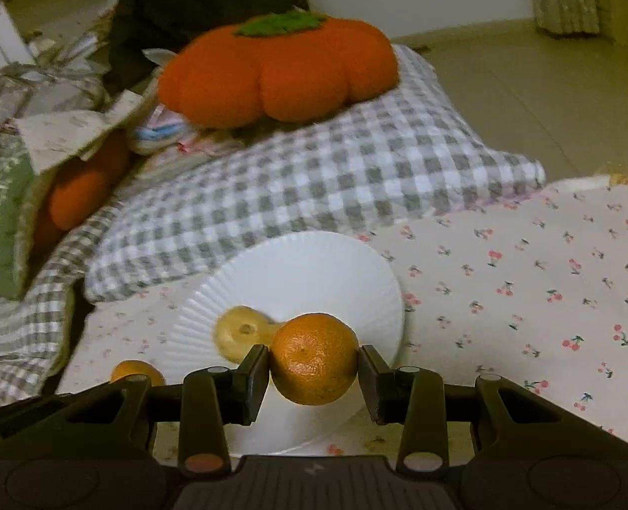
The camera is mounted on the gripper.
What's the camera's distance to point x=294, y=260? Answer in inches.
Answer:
About 14 in.
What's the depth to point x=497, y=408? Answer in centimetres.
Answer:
About 7 cm.
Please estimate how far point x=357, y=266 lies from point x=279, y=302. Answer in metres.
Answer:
About 0.08 m.
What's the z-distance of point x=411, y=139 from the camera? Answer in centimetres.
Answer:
About 37 cm.
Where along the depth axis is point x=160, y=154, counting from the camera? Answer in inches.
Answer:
About 24 in.
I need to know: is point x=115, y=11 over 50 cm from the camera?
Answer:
Yes.
